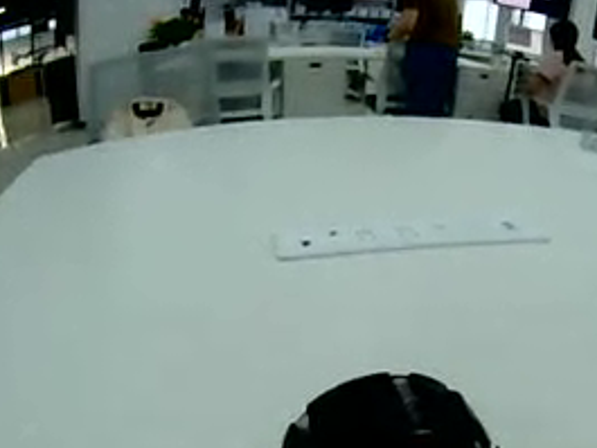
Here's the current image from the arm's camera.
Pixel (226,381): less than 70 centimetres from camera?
Yep
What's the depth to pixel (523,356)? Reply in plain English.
Pixel (523,356) sits about 30.1 centimetres away.
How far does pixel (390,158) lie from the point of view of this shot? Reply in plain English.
73.0 centimetres.
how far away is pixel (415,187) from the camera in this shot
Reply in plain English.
Somewhere near 60.7 centimetres.
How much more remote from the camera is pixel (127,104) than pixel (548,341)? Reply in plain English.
Pixel (127,104) is 115.5 centimetres farther back.
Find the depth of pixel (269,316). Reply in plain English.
I'd estimate 35.9 centimetres.
